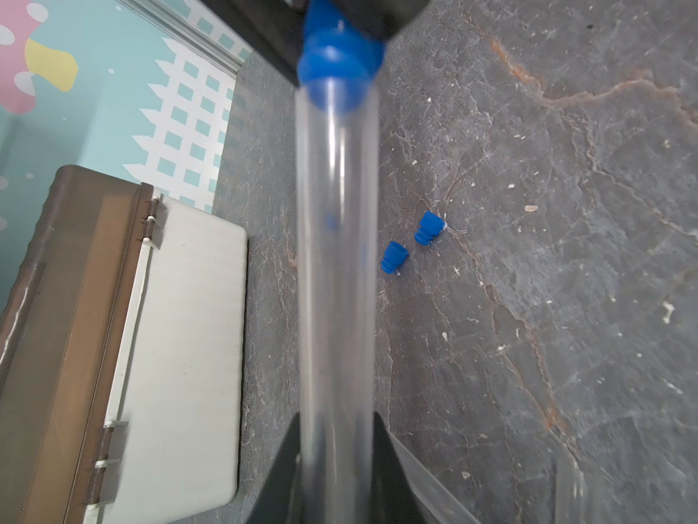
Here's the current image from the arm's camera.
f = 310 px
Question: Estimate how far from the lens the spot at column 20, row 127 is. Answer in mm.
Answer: 465

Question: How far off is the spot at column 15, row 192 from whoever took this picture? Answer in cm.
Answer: 44.8

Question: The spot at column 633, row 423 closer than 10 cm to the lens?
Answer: No

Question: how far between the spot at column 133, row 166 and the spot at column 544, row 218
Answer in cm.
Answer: 66.4

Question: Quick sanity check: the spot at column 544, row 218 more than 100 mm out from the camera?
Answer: Yes

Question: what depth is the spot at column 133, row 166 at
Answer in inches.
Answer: 22.4

